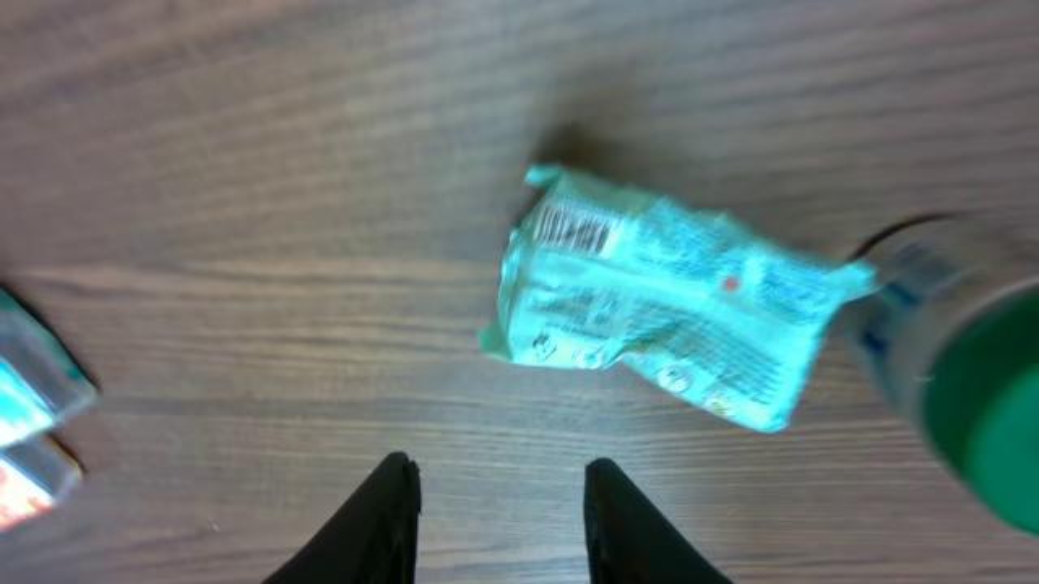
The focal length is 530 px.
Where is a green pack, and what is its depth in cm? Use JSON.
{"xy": [646, 284], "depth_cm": 18.7}
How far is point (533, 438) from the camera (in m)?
0.248
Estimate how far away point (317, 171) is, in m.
0.209
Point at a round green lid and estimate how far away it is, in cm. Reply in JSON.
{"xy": [982, 388], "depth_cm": 13.0}
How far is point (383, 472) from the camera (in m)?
0.084
